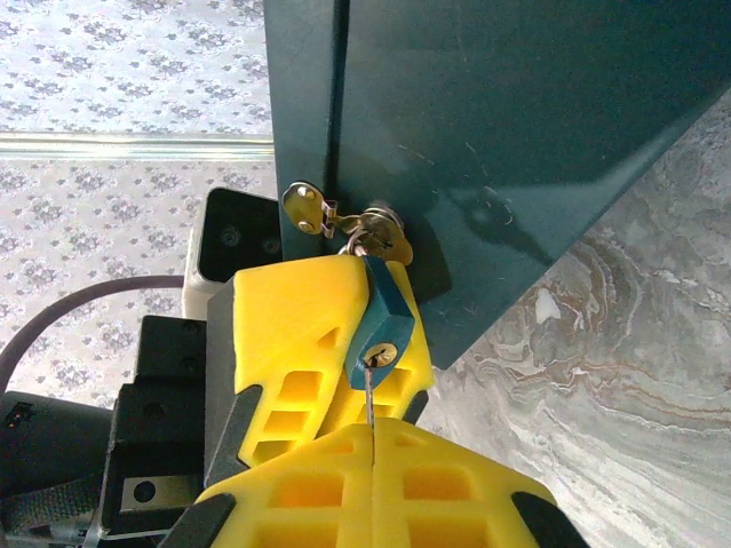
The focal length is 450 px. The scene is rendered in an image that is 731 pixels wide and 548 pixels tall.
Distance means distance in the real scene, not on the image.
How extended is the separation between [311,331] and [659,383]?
0.129 meters

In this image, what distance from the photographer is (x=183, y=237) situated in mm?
800

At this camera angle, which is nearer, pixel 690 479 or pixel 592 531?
pixel 690 479

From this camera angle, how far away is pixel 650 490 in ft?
0.526

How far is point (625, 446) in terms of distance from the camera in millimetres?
172

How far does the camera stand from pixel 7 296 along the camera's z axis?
0.731 meters

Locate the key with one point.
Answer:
(370, 403)

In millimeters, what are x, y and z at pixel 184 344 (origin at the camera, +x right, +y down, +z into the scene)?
(-68, 27, 167)

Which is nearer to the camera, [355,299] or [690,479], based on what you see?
[355,299]

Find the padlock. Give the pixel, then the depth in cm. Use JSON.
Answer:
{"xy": [386, 322], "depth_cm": 10.0}

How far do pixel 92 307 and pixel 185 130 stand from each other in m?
0.347

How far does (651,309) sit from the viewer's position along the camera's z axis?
0.157 meters

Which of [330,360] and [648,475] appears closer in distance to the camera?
[330,360]

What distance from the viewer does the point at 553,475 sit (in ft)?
0.726

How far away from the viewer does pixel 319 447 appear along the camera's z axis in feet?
0.259

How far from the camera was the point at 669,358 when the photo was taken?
15.0 centimetres

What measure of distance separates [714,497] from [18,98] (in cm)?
91.6

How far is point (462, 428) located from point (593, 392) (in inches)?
6.55

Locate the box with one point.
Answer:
[479, 137]

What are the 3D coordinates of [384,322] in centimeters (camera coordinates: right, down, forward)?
(0.4, 1.1, 10.0)

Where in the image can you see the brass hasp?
(383,233)
